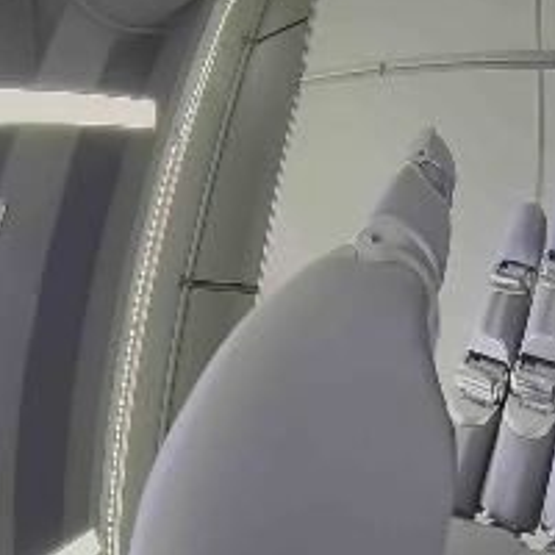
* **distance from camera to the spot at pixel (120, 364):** 165 centimeters
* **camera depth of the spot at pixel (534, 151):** 78 centimeters
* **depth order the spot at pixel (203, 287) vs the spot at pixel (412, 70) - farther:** the spot at pixel (203, 287)
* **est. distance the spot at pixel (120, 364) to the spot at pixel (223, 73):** 135 centimeters
